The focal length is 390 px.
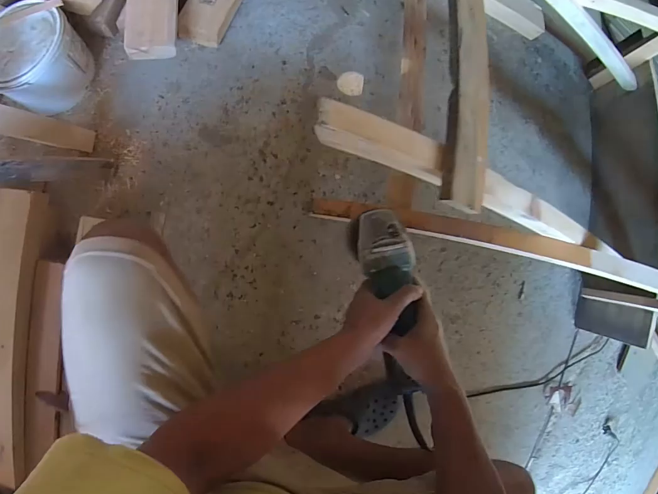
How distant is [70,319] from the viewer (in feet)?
1.043

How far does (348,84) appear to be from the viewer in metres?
0.756

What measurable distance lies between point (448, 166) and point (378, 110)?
1.522 feet

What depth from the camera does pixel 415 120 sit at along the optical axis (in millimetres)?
682

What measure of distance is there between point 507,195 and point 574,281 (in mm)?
651

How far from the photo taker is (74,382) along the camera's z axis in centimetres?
31.1

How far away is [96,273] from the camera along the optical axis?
0.315 metres

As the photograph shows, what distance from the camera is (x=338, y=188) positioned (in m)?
0.750

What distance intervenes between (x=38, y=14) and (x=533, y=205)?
2.589ft

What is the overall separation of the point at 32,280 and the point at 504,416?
1.091m

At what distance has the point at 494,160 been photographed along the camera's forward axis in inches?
32.24

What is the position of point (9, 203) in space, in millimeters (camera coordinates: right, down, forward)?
(-506, -92, 478)

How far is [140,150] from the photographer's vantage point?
2.172 ft

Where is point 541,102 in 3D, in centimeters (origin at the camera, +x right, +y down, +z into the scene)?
(58.3, -39.2, 88.7)

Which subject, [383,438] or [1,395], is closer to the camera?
[1,395]

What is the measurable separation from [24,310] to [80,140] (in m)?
0.320

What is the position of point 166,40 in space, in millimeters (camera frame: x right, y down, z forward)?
(-250, -362, 559)

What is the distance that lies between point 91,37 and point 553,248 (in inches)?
37.56

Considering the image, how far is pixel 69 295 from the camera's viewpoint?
12.61 inches
